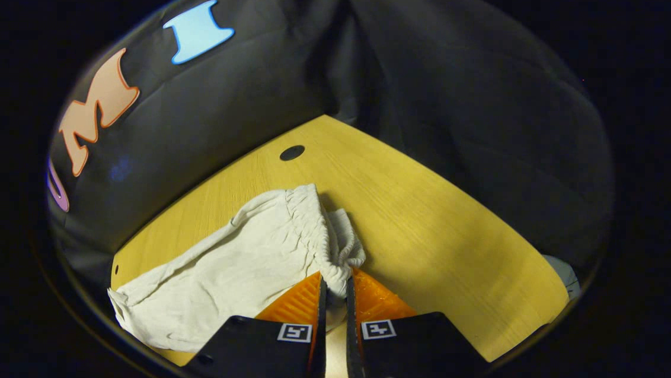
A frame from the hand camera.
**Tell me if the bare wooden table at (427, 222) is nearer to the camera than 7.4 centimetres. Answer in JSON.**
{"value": false}

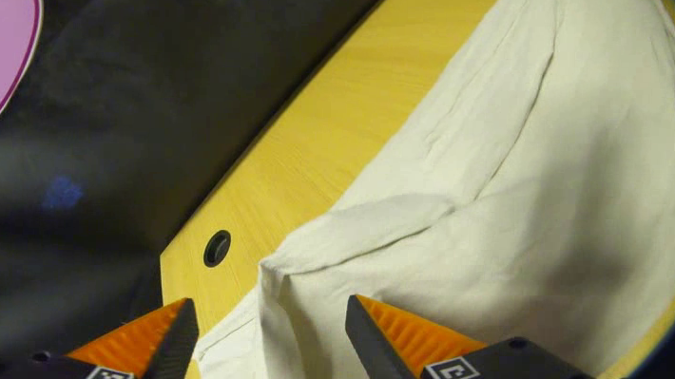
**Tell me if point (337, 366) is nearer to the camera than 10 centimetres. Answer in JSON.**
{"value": false}

